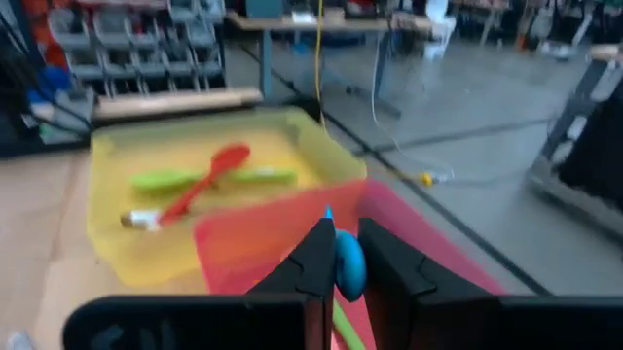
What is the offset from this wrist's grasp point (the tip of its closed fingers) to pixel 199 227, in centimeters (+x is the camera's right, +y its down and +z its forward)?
(-10.8, 2.5, 15.9)

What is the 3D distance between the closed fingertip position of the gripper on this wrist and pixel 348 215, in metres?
0.245

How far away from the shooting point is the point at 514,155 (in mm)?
2359

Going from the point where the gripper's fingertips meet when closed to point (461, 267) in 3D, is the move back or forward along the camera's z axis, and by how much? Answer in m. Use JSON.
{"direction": "forward", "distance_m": 0.127}

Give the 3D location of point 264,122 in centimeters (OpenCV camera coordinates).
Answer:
(-7.4, -8.1, 47.1)

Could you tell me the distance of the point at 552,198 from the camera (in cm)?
192.9

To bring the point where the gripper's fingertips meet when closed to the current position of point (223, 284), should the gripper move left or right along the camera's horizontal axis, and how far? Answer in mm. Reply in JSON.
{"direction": "left", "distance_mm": 89}

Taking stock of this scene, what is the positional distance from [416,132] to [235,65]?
1.921m

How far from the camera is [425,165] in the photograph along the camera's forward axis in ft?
6.982

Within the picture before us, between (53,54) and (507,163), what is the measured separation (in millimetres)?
2971

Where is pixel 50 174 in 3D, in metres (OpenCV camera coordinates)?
(-0.323, -0.003, 0.381)

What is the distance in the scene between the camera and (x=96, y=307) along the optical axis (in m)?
0.035

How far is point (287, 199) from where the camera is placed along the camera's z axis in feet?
1.020

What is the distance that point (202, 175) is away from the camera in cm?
38.6

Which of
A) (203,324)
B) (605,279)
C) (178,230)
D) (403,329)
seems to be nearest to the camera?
(203,324)

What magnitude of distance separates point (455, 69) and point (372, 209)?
4.569 metres

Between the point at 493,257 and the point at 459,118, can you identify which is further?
the point at 459,118

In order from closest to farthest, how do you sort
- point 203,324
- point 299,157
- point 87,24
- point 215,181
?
point 203,324 → point 215,181 → point 299,157 → point 87,24

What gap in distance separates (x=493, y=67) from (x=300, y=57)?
281.6 centimetres

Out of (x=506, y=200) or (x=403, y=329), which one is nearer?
(x=403, y=329)

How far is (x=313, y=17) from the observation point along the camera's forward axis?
83.14 inches

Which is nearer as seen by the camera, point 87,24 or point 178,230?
point 178,230

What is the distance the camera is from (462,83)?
150.36 inches

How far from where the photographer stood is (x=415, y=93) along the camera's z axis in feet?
10.980

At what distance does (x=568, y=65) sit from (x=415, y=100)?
11.618 feet

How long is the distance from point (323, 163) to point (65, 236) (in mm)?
282

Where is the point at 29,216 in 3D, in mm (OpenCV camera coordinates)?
(-293, 41, 322)
